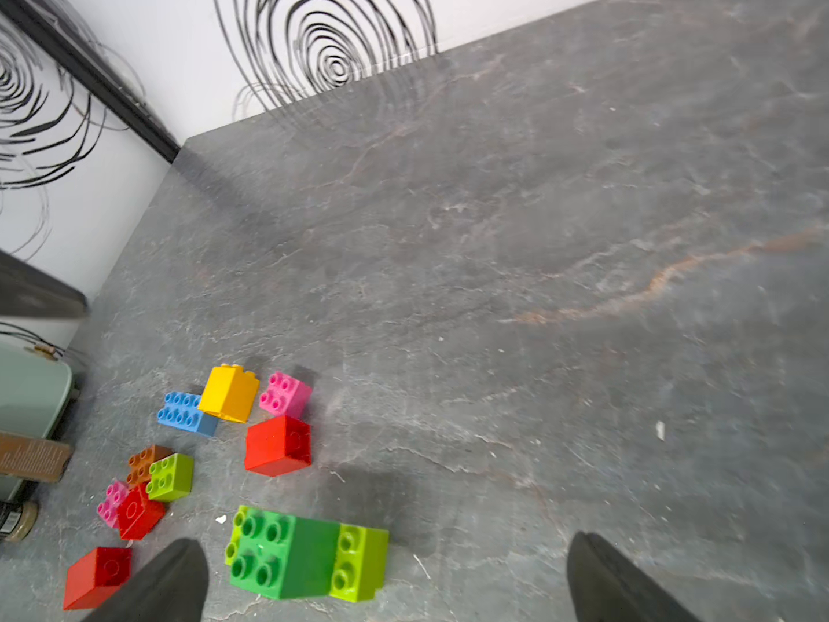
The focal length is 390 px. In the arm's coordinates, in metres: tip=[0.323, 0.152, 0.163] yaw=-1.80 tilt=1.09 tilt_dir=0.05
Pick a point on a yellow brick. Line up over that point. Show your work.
Yellow brick: pixel (230, 394)
Going straight down, the gripper lands at: (519, 576)
Error right in the image ≈ -0.220 m
Error up in the image ≈ 0.129 m
Image right, in the arm's axes = (cos(yaw), sin(yaw)) = (cos(-1.80), sin(-1.80)) = (-0.227, -0.974)
Image up, in the arm's axes = (-sin(yaw), cos(yaw)) = (0.974, -0.227)
Move = error right × image right + error up × image up = -0.220 × (-0.227, -0.974) + 0.129 × (0.974, -0.227) = (0.176, 0.185) m
Goal = tip + move = (0.323, 0.152) + (0.176, 0.185) = (0.499, 0.337) m
Length of the move = √(0.176² + 0.185²) = 0.255 m
Lined up already (within 0.02 m)? 0.255 ≥ 0.02, so no
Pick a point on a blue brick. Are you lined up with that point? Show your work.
Blue brick: pixel (179, 415)
Going straight down, the gripper lands at: (519, 576)
Error right in the image ≈ -0.290 m
Error up in the image ≈ 0.124 m
Image right, in the arm's axes = (cos(yaw), sin(yaw)) = (cos(-1.80), sin(-1.80)) = (-0.227, -0.974)
Image up, in the arm's axes = (-sin(yaw), cos(yaw)) = (0.974, -0.227)
Move = error right × image right + error up × image up = -0.290 × (-0.227, -0.974) + 0.124 × (0.974, -0.227) = (0.187, 0.254) m
Goal = tip + move = (0.323, 0.152) + (0.187, 0.254) = (0.510, 0.406) m
Length of the move = √(0.187² + 0.254²) = 0.315 m
Lined up (within 0.02 m)? 0.315 ≥ 0.02, so no
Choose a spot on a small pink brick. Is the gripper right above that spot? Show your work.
Small pink brick: pixel (283, 398)
Going straight down, the gripper lands at: (519, 576)
Error right in the image ≈ -0.165 m
Error up in the image ≈ 0.119 m
Image right, in the arm's axes = (cos(yaw), sin(yaw)) = (cos(-1.80), sin(-1.80)) = (-0.227, -0.974)
Image up, in the arm's axes = (-sin(yaw), cos(yaw)) = (0.974, -0.227)
Move = error right × image right + error up × image up = -0.165 × (-0.227, -0.974) + 0.119 × (0.974, -0.227) = (0.153, 0.134) m
Goal = tip + move = (0.323, 0.152) + (0.153, 0.134) = (0.476, 0.286) m
Length of the move = √(0.153² + 0.134²) = 0.203 m
Lined up (within 0.02 m)? 0.203 ≥ 0.02, so no
